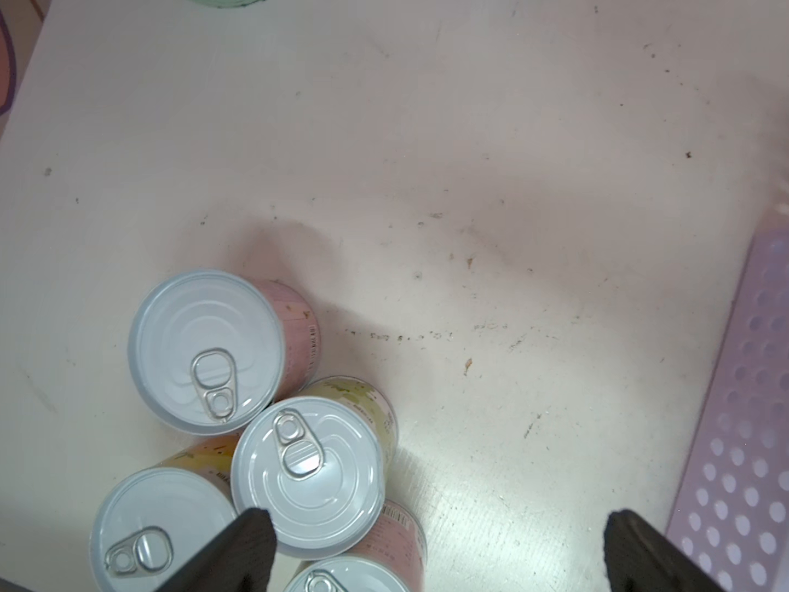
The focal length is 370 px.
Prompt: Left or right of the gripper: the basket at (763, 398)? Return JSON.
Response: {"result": "right"}

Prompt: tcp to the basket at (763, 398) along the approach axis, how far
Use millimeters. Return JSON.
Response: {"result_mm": 96}

